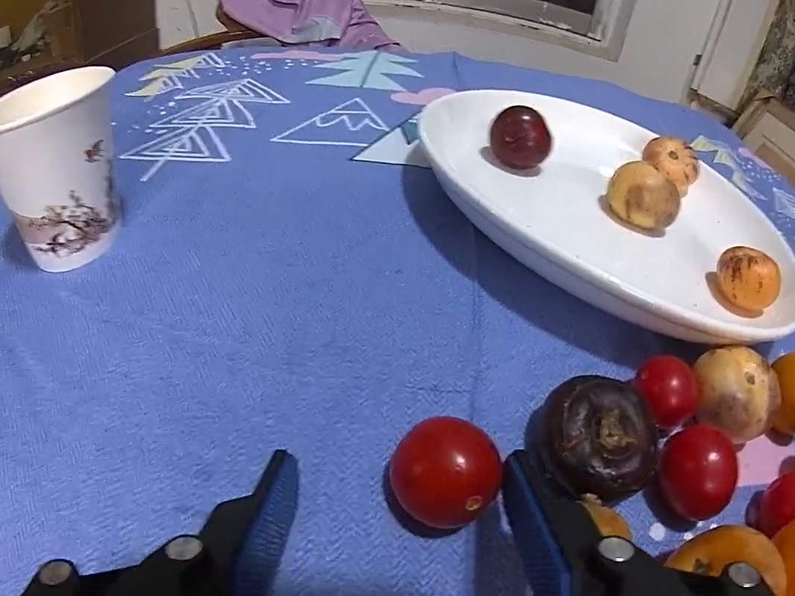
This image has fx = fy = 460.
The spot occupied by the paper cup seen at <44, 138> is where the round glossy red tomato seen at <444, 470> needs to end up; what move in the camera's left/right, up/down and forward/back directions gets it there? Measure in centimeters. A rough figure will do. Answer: left 15, up 11 and forward 2
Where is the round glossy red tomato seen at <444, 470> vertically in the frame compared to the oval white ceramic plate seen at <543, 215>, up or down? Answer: down
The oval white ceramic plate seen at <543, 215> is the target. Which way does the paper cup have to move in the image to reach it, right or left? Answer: right
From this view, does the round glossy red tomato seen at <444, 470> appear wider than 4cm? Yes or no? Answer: No.
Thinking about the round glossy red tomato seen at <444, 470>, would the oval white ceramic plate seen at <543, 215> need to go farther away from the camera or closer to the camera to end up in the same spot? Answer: closer
